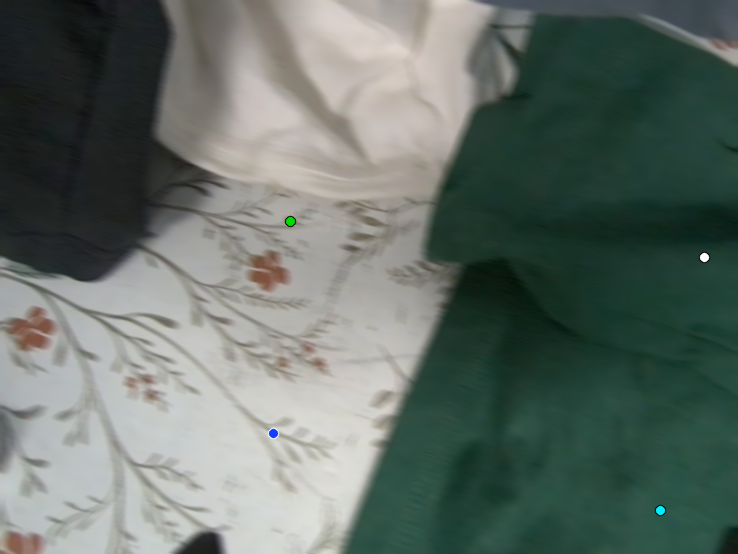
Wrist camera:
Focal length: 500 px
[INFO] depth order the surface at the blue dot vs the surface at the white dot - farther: The surface at the blue dot.
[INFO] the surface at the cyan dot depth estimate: 15.3 centimetres.
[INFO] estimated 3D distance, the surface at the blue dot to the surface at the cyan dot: 13.8 centimetres.
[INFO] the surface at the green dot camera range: 20.1 centimetres.
